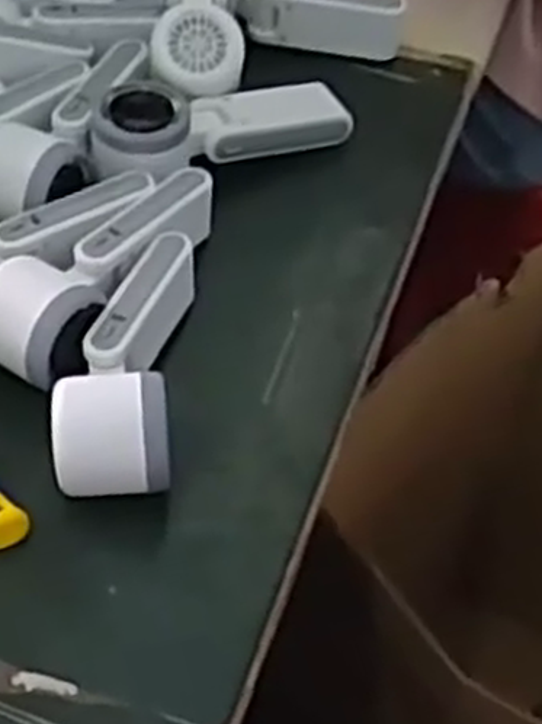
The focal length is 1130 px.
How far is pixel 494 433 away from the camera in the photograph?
1187mm

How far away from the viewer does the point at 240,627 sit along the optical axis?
1.670 feet

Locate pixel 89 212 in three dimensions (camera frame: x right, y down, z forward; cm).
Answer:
(-10.0, -8.0, 62.6)

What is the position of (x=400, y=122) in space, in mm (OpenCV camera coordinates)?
(82, -151, 759)

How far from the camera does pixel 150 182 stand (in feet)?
2.15

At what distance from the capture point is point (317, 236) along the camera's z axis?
2.259ft

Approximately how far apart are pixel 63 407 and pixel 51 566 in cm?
7.7

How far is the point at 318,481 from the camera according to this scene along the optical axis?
56.6cm

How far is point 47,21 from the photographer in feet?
2.48

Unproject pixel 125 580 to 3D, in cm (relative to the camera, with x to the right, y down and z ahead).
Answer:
(-6.9, 10.3, 52.4)

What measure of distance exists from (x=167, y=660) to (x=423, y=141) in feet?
1.32

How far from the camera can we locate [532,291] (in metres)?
1.05

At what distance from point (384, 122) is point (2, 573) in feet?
1.28

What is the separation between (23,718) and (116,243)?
0.26m

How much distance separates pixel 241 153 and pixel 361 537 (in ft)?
2.40

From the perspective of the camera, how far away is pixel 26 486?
0.56m

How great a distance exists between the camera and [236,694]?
49.3cm

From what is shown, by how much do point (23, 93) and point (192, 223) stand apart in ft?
0.45
